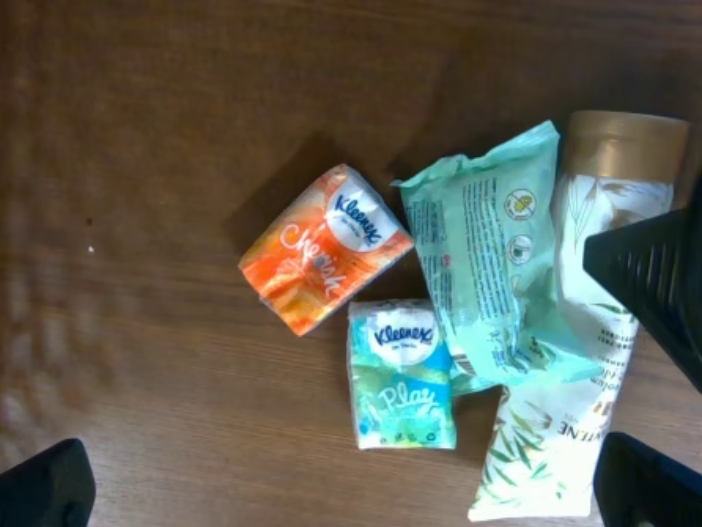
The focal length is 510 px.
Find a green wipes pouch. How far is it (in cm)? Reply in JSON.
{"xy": [400, 359], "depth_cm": 25.3}
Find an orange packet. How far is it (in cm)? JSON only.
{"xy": [337, 238], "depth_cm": 24.9}
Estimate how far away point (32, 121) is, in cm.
27.6
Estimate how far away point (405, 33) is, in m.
0.254
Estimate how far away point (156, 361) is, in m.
0.296
